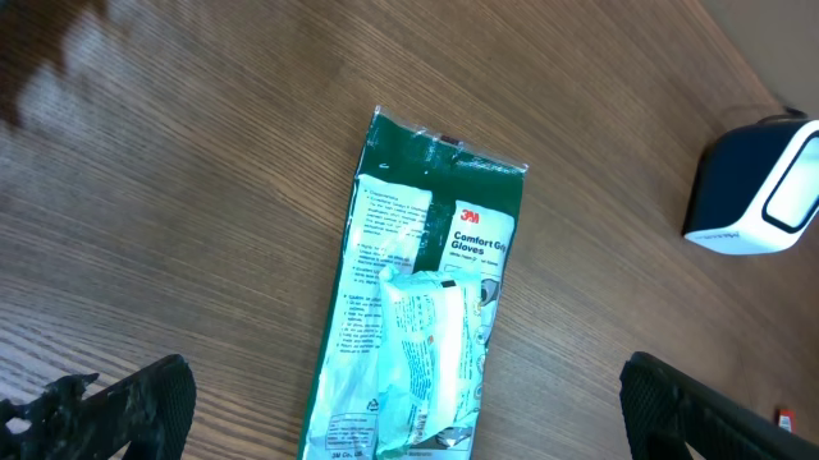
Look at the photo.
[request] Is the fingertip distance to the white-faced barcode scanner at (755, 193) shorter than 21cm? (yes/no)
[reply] no
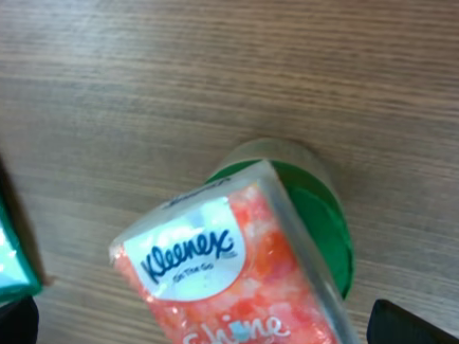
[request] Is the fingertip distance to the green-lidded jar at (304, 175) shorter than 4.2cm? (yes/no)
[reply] no
